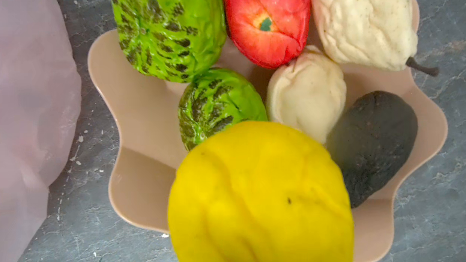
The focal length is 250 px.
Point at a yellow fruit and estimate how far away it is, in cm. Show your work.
Location: (262, 223)
Edges: (176, 252), (352, 217)
Apparent size = sqrt((352 - 176)^2 + (252 - 217)^2) = 179 px
True size: about 5.2 cm
Depth = focal length * true size / apparent size = 250 * 5.2 / 179 = 7.3 cm
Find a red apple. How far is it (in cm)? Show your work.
Location: (267, 4)
Edges: (225, 8), (309, 18)
Apparent size = sqrt((309 - 225)^2 + (18 - 8)^2) = 85 px
True size: about 5.7 cm
Depth = focal length * true size / apparent size = 250 * 5.7 / 85 = 16.8 cm
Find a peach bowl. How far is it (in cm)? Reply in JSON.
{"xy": [140, 98], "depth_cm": 19.4}
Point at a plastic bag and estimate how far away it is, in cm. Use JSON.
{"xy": [2, 81], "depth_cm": 16.5}
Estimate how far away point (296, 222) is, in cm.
6.7
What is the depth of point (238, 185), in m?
0.071
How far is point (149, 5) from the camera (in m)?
0.137
